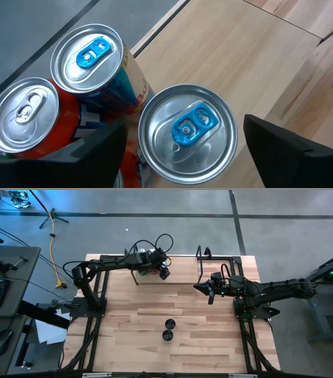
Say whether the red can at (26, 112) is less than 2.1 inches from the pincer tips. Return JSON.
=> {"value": false}
